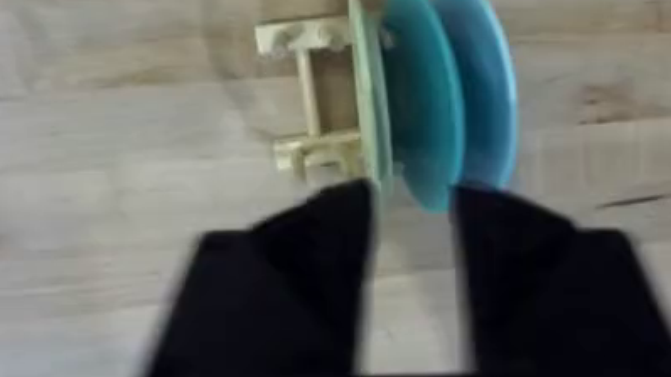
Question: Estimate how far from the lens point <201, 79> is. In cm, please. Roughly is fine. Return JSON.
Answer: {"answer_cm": 36}

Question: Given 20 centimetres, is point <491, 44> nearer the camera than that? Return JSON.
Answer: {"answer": false}

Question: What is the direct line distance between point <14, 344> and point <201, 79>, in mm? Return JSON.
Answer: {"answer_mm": 202}

